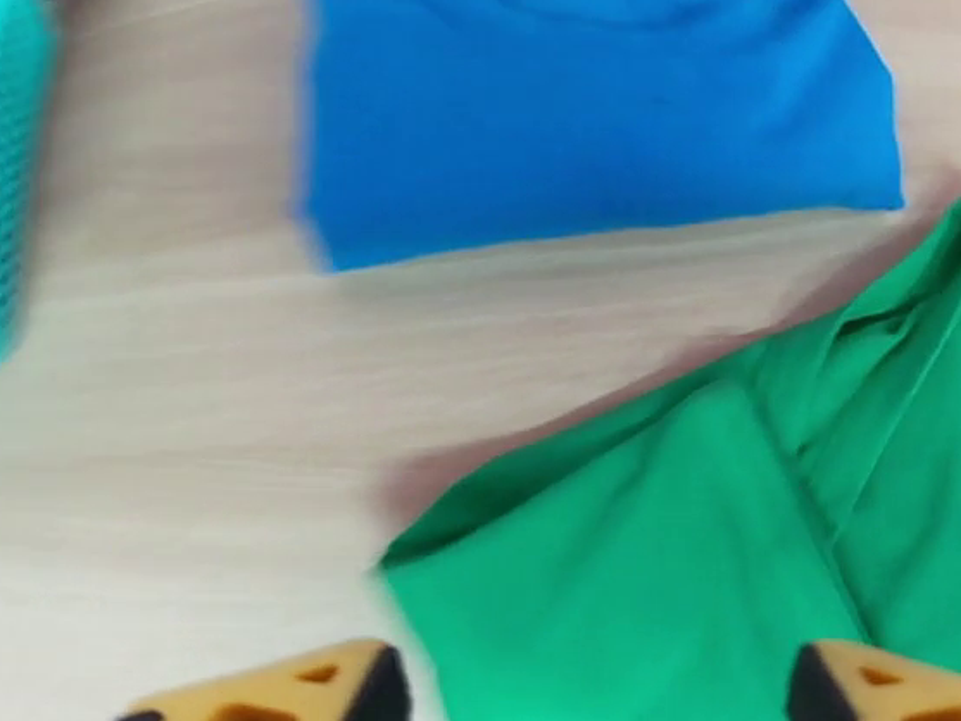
Straight-line range from the fingertips to the green cloth seen at [880, 476]: 234 mm.
